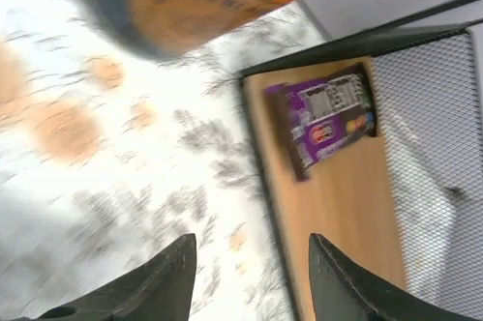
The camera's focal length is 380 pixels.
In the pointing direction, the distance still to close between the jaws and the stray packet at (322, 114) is 130 mm.
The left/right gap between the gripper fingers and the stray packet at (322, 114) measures 48 mm to the right.
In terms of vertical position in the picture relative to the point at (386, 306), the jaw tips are further up.
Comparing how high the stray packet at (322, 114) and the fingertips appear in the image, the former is higher.
